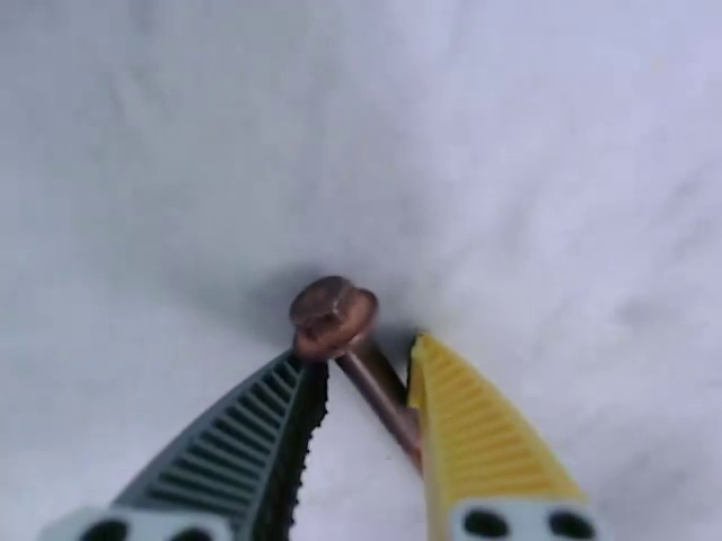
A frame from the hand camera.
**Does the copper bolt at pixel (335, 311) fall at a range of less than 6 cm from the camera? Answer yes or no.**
no

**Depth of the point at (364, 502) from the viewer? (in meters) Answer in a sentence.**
The camera sees the point at (364, 502) at a depth of 0.149 m.

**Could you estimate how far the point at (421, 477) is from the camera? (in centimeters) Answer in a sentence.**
Looking through the camera, the point at (421, 477) is about 14.6 cm away.

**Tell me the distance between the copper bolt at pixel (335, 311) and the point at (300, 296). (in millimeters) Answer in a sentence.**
The vector from the copper bolt at pixel (335, 311) to the point at (300, 296) has a length of 14 mm.

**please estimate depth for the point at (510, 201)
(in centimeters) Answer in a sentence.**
From the lens, the point at (510, 201) is about 11.5 cm away.

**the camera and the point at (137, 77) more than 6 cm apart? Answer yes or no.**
yes

